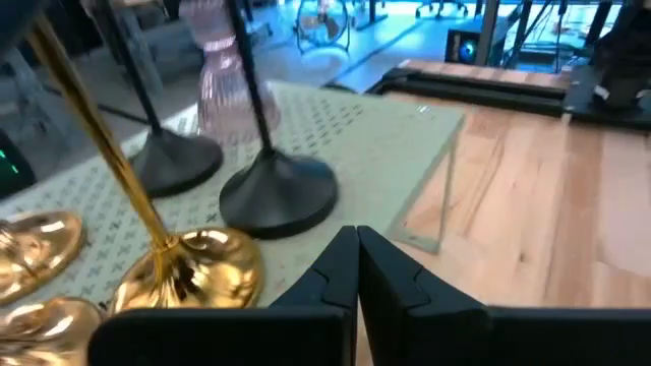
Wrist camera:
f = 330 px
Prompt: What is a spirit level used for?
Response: A spirit level is used to check whether a surface is perfectly horizontal or vertical.

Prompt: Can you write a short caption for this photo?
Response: Gold and black stands on a patterned board beside a robot gripper.

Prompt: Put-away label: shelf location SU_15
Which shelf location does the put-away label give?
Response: The label gives shelf location SU_15.

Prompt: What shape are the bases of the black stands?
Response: They are round and flare out like cones toward the bottom.

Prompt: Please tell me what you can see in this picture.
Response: I see shiny gold and black stands with round bases and a pinkish ribbed glass object on a pale patterned board, with a wooden surface to the right, my black gripper in front and a fan in the background.

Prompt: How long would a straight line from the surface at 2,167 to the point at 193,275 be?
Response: About 276.2 cm

